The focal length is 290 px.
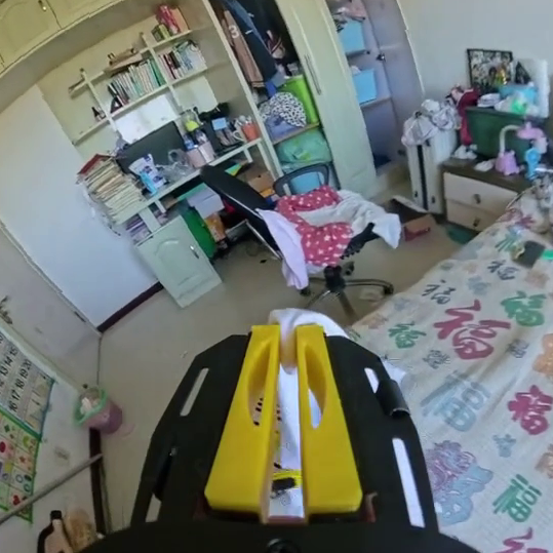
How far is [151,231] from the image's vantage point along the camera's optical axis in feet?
6.028

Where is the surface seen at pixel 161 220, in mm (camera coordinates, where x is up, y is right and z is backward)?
(399, -772, -1863)

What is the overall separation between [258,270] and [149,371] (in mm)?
1074

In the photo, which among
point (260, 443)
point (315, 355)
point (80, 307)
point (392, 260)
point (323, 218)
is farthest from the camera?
point (80, 307)

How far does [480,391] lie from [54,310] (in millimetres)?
2633

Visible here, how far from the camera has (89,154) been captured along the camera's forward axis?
185.6cm

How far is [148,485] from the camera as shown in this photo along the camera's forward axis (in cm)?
5.3

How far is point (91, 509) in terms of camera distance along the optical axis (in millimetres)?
931

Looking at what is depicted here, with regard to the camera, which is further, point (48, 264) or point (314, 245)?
point (48, 264)

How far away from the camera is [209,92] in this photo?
199.2 cm

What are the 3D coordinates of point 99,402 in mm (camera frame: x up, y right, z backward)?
(-697, -1061, -1389)

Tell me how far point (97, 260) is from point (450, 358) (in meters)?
2.530

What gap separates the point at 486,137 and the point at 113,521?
2.837 metres

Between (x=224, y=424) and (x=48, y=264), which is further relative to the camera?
(x=48, y=264)

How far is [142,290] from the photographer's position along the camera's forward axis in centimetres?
251.4

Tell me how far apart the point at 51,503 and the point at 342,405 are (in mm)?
1541

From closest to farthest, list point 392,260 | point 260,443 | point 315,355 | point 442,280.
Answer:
point 260,443, point 315,355, point 442,280, point 392,260

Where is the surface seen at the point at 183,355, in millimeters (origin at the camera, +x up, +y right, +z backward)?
(-491, -605, -1735)

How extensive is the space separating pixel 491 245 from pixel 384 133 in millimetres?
1892

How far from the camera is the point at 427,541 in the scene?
0.035 metres

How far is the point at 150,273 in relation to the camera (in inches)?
97.64

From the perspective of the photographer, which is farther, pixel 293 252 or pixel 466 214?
pixel 466 214

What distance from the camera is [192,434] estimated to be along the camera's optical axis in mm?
66
